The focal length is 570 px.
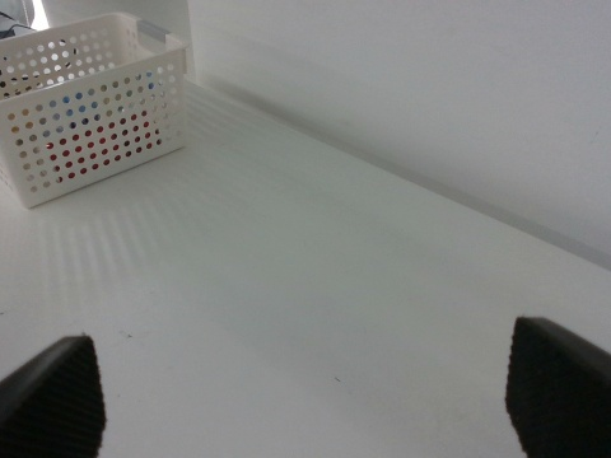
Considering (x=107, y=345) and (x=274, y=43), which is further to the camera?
(x=274, y=43)

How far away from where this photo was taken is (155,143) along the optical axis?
2.553 feet

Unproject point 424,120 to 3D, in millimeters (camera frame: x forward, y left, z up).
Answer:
(758, -155, 142)

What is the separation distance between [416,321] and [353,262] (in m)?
0.10

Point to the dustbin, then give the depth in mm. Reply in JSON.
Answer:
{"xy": [69, 108], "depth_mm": 649}

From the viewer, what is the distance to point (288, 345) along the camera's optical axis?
1.753 feet

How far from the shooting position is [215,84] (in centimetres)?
103.1

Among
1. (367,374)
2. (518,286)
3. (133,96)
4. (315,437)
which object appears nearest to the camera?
(315,437)

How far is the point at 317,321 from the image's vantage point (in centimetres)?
55.8

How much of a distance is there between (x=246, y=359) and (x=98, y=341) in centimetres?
14.0

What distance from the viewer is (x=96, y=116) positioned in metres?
0.68

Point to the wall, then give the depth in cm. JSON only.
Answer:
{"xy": [452, 103], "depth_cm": 72.0}

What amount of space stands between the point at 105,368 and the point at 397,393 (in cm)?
25.8

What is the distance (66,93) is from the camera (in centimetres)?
63.7

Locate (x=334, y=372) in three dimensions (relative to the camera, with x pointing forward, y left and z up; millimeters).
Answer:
(513, -25, -127)

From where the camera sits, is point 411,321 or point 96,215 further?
point 96,215

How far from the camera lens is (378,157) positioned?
2.757ft

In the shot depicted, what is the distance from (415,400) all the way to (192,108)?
58.1cm

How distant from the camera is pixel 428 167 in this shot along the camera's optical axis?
2.590 ft
